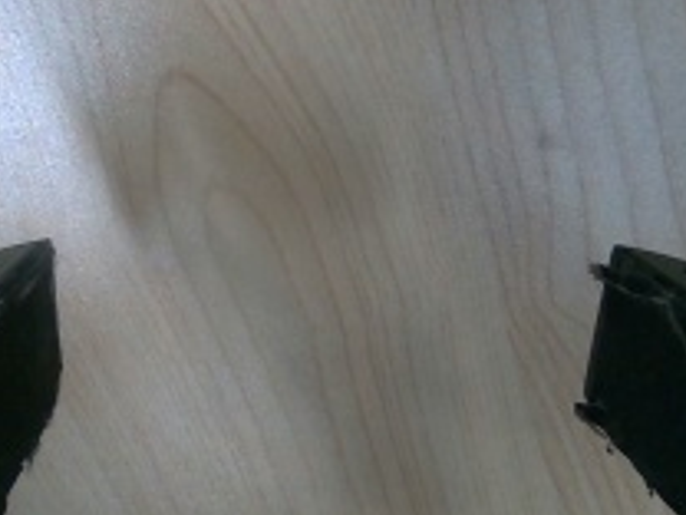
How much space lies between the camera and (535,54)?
0.134 m

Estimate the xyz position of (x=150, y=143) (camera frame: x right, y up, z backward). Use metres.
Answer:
(-0.035, 0.021, -0.127)

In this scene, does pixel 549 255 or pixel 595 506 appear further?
pixel 595 506

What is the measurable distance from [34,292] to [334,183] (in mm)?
65

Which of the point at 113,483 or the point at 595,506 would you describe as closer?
the point at 113,483

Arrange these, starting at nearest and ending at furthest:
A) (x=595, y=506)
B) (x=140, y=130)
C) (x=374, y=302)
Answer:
(x=140, y=130) → (x=374, y=302) → (x=595, y=506)

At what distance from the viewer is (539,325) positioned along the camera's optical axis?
15.5 centimetres

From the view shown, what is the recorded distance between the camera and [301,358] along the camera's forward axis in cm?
14.7

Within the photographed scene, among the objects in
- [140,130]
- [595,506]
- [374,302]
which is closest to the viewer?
[140,130]

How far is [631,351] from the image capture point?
9.5cm

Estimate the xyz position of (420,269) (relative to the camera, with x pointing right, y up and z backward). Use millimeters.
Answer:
(15, -2, -146)

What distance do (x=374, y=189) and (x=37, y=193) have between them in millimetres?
63

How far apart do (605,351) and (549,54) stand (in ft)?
0.195

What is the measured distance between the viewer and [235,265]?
0.453 feet

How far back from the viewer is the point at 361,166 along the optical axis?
0.136m

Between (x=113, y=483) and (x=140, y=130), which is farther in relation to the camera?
(x=113, y=483)

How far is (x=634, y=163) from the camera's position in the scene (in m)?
0.145

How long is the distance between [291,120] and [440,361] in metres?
0.060

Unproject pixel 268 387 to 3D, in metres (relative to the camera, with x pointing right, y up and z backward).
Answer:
(-0.016, -0.027, -0.148)

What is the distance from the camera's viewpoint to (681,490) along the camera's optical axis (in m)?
0.087

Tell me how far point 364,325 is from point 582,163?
5.2 centimetres

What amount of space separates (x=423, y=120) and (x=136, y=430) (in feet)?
0.280

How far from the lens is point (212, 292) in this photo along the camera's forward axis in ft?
0.456
